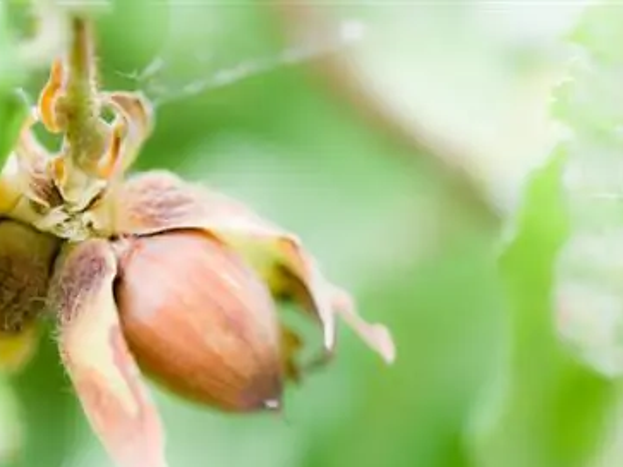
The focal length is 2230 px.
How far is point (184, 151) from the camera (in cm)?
18.7
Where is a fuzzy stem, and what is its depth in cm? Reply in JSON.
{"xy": [83, 100], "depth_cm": 18.5}
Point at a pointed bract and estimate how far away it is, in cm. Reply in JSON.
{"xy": [246, 237], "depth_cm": 18.6}
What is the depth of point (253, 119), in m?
0.185
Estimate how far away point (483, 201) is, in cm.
18.3
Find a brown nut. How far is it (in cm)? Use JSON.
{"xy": [199, 320], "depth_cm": 18.4}
